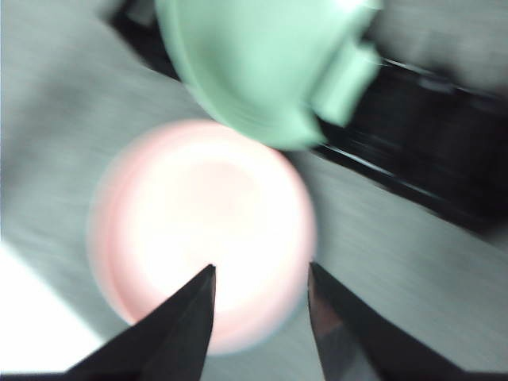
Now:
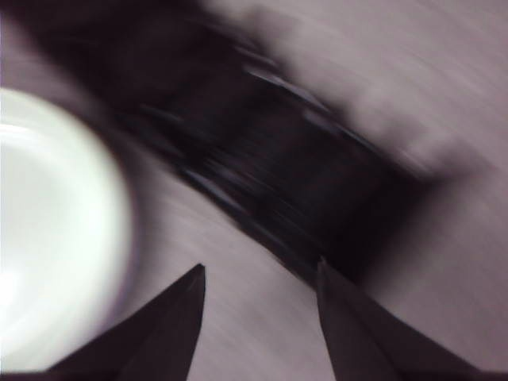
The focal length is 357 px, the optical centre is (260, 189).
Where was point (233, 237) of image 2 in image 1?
[386, 200]
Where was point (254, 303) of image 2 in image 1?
[417, 249]
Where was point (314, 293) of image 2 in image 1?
[471, 234]
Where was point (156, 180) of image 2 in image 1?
[315, 169]
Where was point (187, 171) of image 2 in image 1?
[340, 154]
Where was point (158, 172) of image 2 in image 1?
[315, 163]
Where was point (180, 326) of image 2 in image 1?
on the gripper
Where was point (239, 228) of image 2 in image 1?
[389, 192]
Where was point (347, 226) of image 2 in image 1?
[490, 170]
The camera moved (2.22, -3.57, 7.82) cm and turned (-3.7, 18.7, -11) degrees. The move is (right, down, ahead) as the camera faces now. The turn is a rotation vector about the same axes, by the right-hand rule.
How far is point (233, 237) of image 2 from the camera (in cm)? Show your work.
Same point in image 1: (386, 200)
Lens distortion: small
Without the rotation = (386, 200) rotated by (3.7, -18.7, 11) degrees = (263, 189)
Disparity in y = 189 - 237 = -48 px
Pixels from centre = 189 - 189 = 0 px
Depth = (focal length * move down - pixels from centre * move ahead) / disparity = (357 * (-3.57) - 0 * 7.82) / (-48) = (-1274.49 - 0) / (-48) = -1274.49 / (-48) = 26.6 cm
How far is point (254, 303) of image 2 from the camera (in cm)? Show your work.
Same point in image 1: (417, 249)
Lens distortion: small
Without the rotation = (417, 249) rotated by (3.7, -18.7, 11) degrees = (281, 237)
Disparity in y = 237 - 303 = -66 px
Pixels from centre = 237 - 189 = 48 px
Depth = (focal length * move down - pixels from centre * move ahead) / disparity = (357 * (-3.57) - 48 * 7.82) / (-66) = (-1274.49 - 375.36) / (-66) = -1649.85 / (-66) = 25.0 cm
